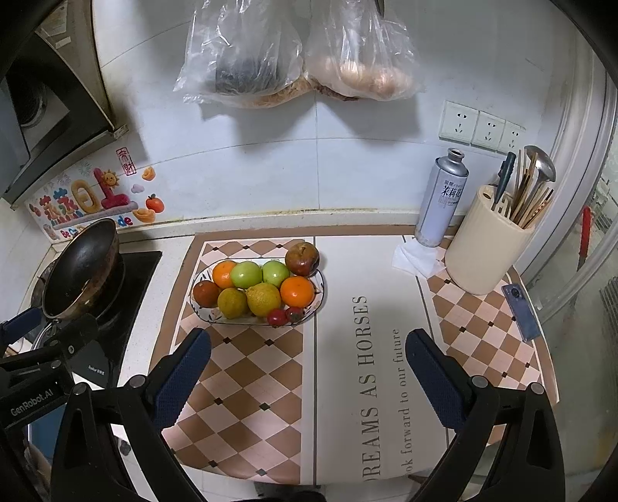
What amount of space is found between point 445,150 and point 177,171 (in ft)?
1.995

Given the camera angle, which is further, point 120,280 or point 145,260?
point 145,260

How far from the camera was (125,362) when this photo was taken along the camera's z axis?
369 millimetres

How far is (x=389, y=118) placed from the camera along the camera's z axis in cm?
38.1

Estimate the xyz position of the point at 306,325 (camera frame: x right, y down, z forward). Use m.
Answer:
(-0.002, 0.114, 0.425)

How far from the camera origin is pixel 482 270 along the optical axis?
0.386 m

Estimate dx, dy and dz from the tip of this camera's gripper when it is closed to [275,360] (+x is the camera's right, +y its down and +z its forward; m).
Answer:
(-0.055, 0.132, 0.254)

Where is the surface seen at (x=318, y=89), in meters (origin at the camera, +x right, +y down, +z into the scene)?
(0.018, -0.293, 0.325)

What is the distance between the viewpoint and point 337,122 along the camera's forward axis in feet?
1.301

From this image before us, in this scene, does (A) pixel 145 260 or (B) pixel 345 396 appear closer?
(B) pixel 345 396

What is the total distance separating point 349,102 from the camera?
362 mm

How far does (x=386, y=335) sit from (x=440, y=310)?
131 millimetres

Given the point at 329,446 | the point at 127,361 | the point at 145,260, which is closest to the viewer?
the point at 329,446

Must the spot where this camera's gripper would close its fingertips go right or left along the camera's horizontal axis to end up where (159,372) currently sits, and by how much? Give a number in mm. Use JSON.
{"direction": "left", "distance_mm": 58}

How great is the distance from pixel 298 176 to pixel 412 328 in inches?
15.30

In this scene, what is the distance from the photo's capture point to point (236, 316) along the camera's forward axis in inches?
16.16

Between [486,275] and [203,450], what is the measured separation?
0.616m

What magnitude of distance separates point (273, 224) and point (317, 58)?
1.319 feet

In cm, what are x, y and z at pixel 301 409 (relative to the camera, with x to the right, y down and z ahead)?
(-0.9, 23.4, 32.7)

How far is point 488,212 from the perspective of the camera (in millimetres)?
325

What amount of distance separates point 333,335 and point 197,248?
0.402m

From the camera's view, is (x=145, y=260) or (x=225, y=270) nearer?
(x=225, y=270)

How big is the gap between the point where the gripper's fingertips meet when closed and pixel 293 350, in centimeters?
29.1

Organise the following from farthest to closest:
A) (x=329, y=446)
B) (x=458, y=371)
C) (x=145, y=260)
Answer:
(x=145, y=260)
(x=329, y=446)
(x=458, y=371)

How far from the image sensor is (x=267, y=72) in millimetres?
250

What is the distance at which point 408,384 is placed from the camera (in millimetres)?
338

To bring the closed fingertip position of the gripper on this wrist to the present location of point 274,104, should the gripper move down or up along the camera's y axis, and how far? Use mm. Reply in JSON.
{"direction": "up", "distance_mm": 299}
